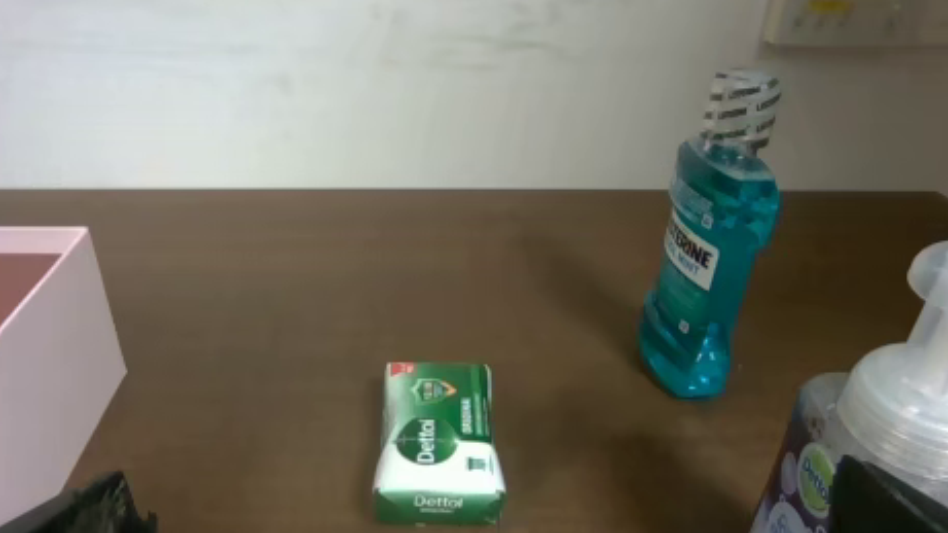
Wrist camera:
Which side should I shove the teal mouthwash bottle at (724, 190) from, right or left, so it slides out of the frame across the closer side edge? left
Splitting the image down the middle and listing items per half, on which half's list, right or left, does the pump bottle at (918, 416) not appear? left
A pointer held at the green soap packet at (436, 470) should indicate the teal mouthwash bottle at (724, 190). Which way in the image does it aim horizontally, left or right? right
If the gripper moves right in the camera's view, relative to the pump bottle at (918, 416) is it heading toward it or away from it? toward it
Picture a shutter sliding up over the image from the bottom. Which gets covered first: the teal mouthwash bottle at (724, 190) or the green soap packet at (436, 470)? the green soap packet
